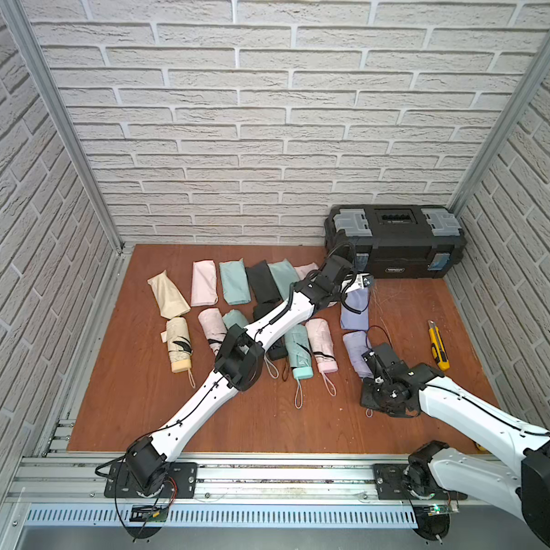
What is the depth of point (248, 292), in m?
1.080
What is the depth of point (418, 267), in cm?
107.1
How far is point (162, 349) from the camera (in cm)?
96.1
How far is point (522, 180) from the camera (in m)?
0.856
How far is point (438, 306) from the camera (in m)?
1.068
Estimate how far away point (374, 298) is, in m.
1.084
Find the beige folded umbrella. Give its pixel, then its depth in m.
(176, 336), 0.947 m
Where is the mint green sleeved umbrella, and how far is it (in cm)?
(233, 279), 111.7 cm
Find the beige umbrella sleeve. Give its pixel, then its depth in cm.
(170, 302), 104.0 cm
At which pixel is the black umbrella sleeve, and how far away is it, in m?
(263, 286), 1.098 m
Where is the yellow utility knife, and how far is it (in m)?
(437, 348), 0.955 m
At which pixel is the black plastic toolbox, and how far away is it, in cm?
(412, 241), 102.0 cm
